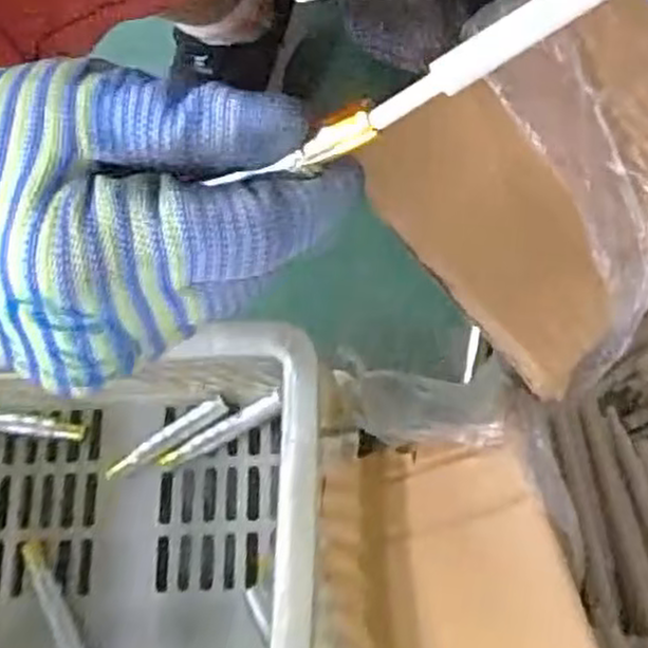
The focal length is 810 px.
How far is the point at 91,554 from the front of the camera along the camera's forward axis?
60.2 centimetres

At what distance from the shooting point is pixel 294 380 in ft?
1.064

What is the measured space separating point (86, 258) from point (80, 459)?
1.462 ft

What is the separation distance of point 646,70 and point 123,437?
43.0cm

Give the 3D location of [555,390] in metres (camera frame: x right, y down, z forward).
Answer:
(0.092, 0.024, 0.320)

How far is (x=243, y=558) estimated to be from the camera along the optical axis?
0.583m

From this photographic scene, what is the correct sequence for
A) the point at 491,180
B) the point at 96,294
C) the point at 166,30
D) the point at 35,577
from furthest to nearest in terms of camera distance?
the point at 35,577 → the point at 166,30 → the point at 491,180 → the point at 96,294

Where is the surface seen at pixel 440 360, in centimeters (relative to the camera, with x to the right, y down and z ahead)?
(8.4, 2.3, 58.0)

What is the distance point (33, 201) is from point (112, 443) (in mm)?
431

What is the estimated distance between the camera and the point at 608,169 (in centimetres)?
30.6

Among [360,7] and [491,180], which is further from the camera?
[360,7]

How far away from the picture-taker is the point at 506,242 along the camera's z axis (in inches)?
12.14

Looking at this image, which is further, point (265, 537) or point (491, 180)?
point (265, 537)

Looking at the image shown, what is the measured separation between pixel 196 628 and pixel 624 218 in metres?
0.413

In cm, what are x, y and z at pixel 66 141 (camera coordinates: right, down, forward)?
(-6.1, -4.5, 19.4)

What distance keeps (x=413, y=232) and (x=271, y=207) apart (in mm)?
125

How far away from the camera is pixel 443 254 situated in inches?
12.25

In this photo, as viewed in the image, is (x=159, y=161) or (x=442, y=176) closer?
(x=159, y=161)

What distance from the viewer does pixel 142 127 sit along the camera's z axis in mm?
197

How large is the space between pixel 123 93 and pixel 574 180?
0.594ft

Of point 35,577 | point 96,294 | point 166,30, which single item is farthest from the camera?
point 35,577

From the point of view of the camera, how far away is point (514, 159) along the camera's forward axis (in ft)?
1.014

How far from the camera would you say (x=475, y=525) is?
12.73 inches
